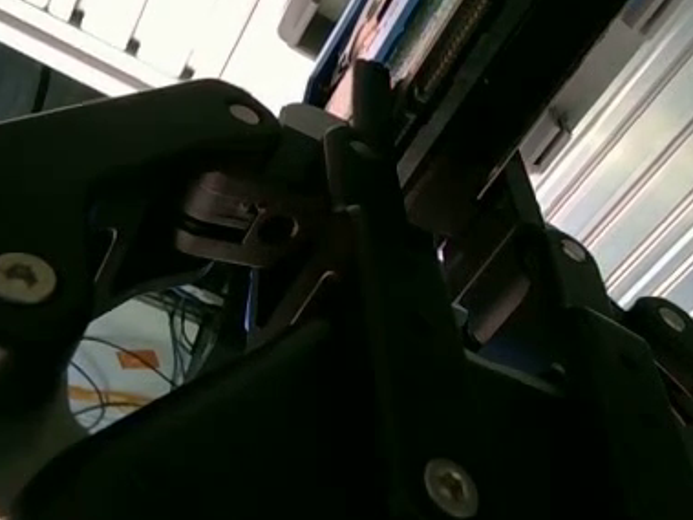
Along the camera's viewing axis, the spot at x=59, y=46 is 48.5 centimeters out.
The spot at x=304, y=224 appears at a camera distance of 11.4 centimeters.
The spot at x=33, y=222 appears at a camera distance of 7.8 centimeters.
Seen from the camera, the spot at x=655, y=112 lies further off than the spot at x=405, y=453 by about 40.9 centimeters.
